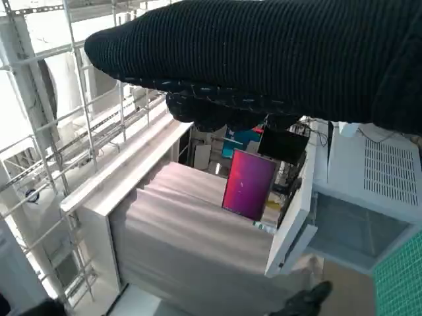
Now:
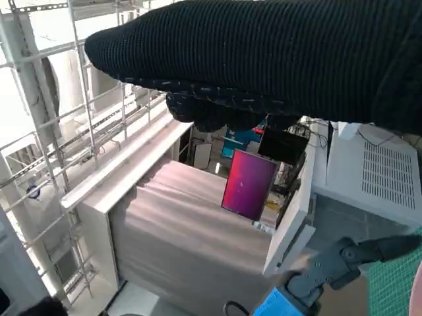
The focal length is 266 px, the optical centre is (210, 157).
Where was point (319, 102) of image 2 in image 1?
on the gripper
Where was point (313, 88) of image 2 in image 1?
on the gripper
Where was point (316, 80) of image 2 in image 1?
on the gripper
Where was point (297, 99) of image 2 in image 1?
on the gripper
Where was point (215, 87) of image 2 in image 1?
on the gripper
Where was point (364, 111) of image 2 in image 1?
on the gripper
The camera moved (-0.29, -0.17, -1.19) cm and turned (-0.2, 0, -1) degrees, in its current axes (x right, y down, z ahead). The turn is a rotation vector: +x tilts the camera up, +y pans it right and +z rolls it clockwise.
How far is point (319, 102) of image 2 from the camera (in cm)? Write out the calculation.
In image 1: it moves with the camera, so can't triangulate
Depth ≈ 6.6 cm
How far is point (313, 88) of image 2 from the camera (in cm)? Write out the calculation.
In image 1: it moves with the camera, so can't triangulate
Depth ≈ 6.5 cm
